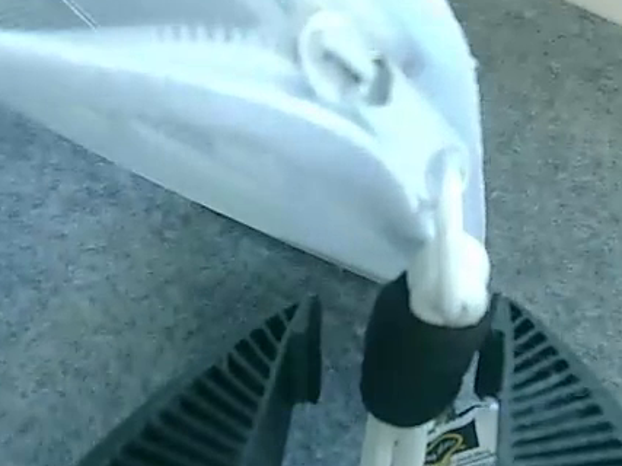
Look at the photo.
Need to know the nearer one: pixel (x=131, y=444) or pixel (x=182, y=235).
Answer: Pixel (x=131, y=444).
